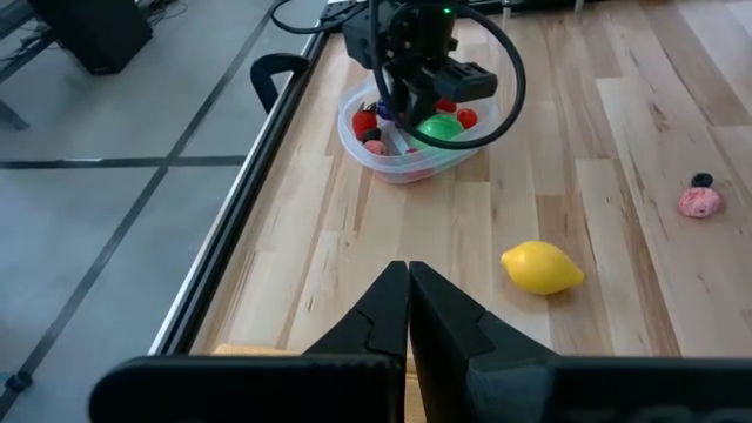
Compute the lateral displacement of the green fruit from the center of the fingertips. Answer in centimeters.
Around 5.5 centimetres to the right.
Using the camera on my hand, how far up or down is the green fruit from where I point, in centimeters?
Roughly 0.5 centimetres up.
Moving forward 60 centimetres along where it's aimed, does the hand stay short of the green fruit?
no
